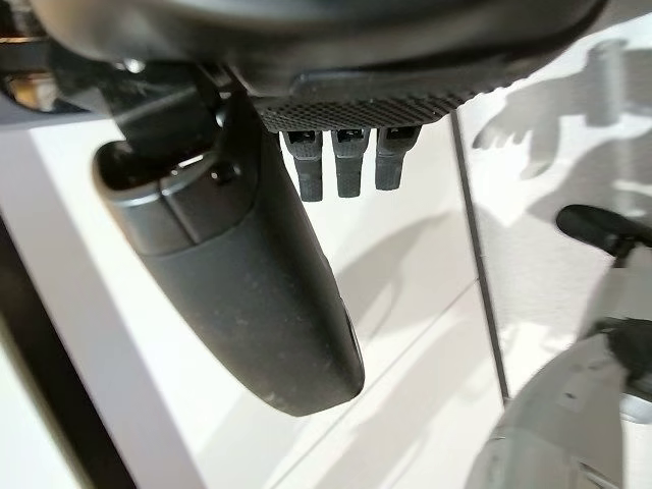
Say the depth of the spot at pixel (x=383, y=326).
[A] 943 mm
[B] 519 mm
[B] 519 mm
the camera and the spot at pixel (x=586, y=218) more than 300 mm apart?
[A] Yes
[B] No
[A] Yes
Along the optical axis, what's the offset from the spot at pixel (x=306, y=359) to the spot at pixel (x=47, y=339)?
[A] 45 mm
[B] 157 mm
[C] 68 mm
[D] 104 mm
[B] 157 mm
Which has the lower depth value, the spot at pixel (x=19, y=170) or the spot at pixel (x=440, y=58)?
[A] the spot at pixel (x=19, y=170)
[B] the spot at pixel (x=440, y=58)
[B] the spot at pixel (x=440, y=58)
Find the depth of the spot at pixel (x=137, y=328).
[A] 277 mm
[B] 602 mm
[A] 277 mm
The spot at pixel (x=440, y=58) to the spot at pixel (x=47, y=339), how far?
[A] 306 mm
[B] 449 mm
[A] 306 mm
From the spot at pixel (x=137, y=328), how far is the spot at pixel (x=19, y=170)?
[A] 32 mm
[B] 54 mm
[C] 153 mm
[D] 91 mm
[C] 153 mm
